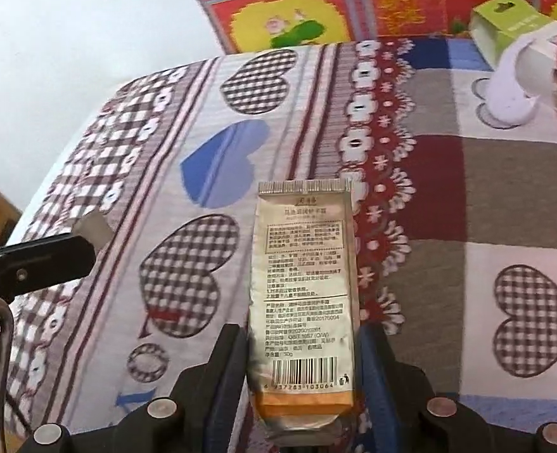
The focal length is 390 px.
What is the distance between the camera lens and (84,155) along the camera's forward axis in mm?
375

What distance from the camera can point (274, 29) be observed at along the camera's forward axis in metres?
0.341

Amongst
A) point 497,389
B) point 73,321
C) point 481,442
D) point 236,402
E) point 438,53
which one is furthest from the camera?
point 438,53

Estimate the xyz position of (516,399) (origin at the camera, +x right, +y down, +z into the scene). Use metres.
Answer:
(0.103, 0.076, 0.135)

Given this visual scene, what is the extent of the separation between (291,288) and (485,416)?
105 millimetres

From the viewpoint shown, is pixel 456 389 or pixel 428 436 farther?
pixel 456 389

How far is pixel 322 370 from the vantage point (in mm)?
109

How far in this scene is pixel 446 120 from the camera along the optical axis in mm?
236

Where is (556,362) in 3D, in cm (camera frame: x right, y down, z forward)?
(12.5, 6.2, 13.6)

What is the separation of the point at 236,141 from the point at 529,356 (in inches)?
9.58

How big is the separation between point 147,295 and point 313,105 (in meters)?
0.183

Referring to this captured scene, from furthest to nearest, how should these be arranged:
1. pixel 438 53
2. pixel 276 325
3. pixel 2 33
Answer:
pixel 2 33, pixel 438 53, pixel 276 325

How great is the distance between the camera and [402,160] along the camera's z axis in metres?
0.230

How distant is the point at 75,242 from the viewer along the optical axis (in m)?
0.156

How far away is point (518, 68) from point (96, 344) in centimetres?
33.4

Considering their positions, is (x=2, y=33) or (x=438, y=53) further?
(x=2, y=33)

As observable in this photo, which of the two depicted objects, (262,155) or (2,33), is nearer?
(262,155)

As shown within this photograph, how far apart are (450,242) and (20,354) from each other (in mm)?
316

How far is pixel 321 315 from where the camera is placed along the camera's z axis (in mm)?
120

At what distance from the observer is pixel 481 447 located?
2.32 inches

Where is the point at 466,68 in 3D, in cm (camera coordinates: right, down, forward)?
(14.3, -12.3, 25.9)

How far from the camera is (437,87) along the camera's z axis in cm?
25.7

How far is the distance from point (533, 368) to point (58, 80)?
0.632 meters
